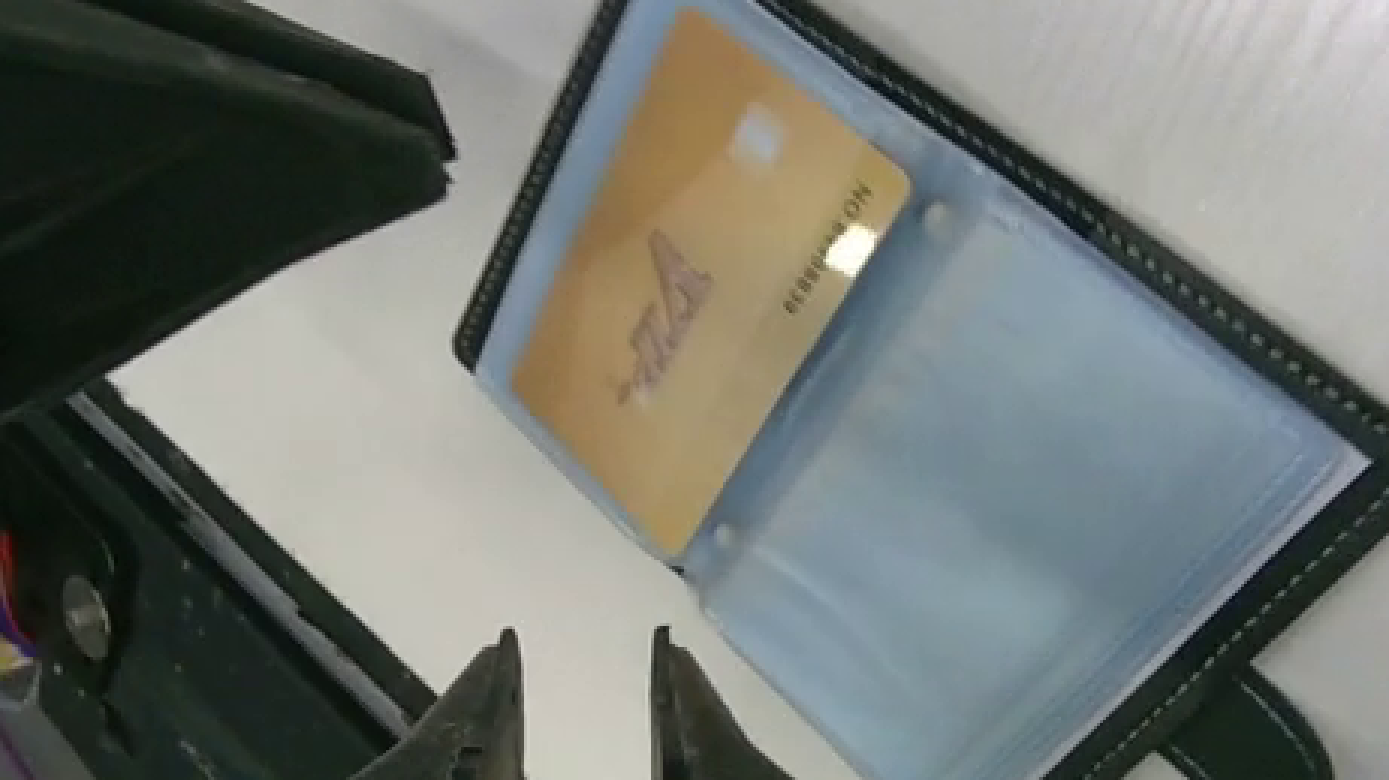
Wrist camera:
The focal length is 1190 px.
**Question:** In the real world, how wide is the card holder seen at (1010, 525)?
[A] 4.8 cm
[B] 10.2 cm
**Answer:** B

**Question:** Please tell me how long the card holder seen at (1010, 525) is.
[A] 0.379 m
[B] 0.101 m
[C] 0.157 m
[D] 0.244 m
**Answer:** C

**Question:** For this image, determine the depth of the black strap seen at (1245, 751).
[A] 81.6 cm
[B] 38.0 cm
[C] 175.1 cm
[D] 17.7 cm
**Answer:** D

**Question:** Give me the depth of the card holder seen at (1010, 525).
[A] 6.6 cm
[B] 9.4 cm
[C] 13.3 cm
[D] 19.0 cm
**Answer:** D

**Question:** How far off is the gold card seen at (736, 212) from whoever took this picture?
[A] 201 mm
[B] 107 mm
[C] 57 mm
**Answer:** A

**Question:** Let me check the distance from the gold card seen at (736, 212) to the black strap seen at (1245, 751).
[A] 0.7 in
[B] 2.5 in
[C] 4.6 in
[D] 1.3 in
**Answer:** C

